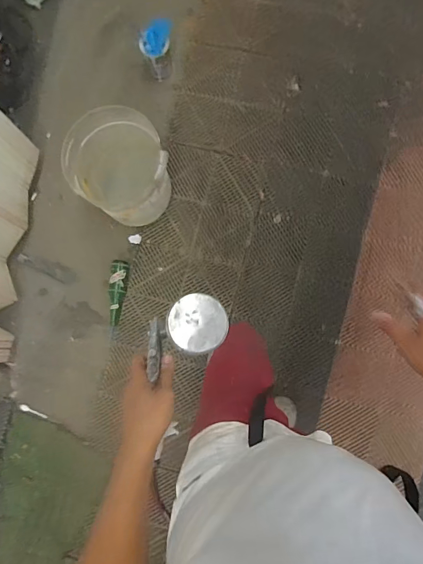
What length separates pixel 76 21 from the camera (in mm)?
1694

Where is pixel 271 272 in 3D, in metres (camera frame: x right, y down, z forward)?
(0.225, -0.029, 1.538)

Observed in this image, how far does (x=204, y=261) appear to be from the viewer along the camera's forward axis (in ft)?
5.108

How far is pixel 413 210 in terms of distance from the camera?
5.110 feet

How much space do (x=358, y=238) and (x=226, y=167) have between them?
1.878 feet

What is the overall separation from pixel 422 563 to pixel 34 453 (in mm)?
1501

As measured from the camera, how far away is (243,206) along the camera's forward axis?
1.595 meters

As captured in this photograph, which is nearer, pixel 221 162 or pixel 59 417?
pixel 59 417

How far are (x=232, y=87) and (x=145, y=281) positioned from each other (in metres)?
0.828

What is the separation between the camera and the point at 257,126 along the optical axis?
5.392ft

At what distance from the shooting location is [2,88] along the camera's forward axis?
5.484ft

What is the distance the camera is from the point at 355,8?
1677 millimetres

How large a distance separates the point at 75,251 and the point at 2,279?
299 millimetres

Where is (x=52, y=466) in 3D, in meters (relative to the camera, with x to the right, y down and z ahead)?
(-0.607, 0.704, 1.452)

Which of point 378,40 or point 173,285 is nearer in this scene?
point 173,285

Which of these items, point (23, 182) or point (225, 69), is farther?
point (225, 69)

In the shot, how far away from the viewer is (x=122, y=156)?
1.400m

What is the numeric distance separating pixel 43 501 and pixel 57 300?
2.435 feet

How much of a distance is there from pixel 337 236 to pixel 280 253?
214 millimetres

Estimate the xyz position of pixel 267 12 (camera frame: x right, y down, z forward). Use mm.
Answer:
(217, -1038, 1707)

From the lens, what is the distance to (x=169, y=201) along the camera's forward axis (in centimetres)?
160.6
